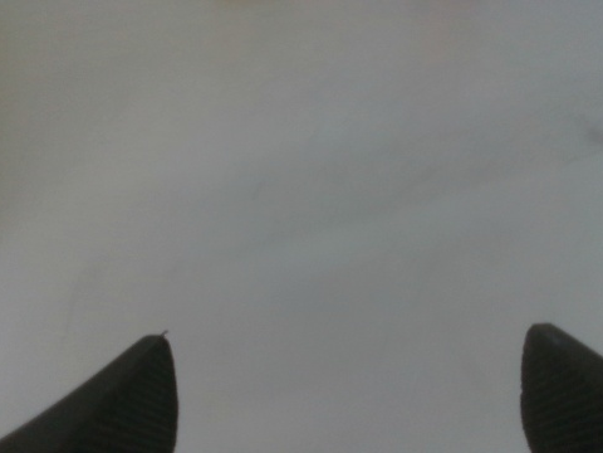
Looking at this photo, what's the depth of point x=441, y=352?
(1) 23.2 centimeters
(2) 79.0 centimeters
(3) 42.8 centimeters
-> 1
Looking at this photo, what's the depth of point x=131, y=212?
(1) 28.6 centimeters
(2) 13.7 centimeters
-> 1
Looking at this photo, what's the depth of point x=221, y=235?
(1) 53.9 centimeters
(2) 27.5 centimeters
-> 2
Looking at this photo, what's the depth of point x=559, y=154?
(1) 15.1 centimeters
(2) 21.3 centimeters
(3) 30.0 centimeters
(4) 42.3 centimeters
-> 3
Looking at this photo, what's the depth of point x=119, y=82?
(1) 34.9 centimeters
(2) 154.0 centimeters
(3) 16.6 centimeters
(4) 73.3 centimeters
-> 1
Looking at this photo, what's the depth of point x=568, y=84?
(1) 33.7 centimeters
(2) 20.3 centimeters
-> 1
